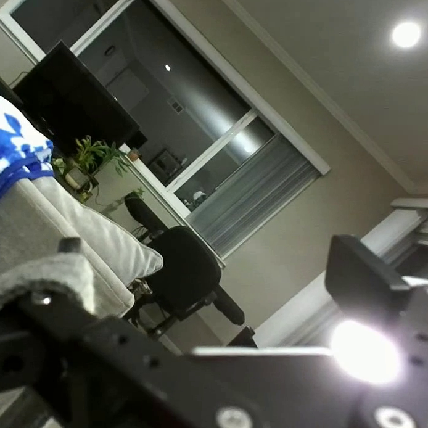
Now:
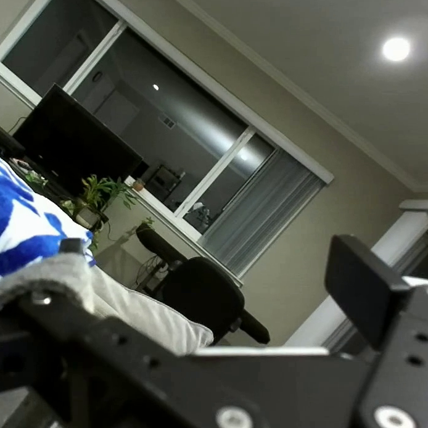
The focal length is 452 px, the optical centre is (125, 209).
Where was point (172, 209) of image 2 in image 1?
[165, 184]
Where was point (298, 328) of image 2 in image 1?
[274, 313]
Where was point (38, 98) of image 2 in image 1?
[43, 55]
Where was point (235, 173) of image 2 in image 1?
[230, 158]
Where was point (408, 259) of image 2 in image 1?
[392, 256]
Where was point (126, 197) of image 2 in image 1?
[118, 163]
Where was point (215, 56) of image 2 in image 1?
[226, 33]
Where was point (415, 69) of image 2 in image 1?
[422, 57]
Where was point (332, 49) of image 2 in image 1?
[343, 34]
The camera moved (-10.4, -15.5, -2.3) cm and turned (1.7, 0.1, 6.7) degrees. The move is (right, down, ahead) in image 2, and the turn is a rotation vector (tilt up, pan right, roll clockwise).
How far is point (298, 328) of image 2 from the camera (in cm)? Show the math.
In image 1: (274, 313)
Lens distortion: small
Without the rotation = (274, 313) rotated by (-1.7, -0.1, -6.7) degrees = (286, 309)
Disparity in y = 309 - 328 = -19 px
Pixels from centre = 309 - 209 = 100 px
Depth = (focal length * move down - pixels from centre * move ahead) / disparity = (452 * (-15.5) - 100 * (-2.3)) / (-19) = (-7006 - (-230)) / (-19) = -6776 / (-19) = 356.6 cm
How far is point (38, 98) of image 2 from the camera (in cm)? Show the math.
In image 1: (43, 55)
Lens distortion: small
Without the rotation = (43, 55) rotated by (-1.7, -0.1, -6.7) degrees = (26, 80)
Disparity in y = 80 - 98 = -18 px
Pixels from centre = 80 - 209 = -129 px
Depth = (focal length * move down - pixels from centre * move ahead) / disparity = (452 * (-15.5) - (-129) * (-2.3)) / (-18) = (-7006 - 296.7) / (-18) = -7302.7 / (-18) = 405.7 cm
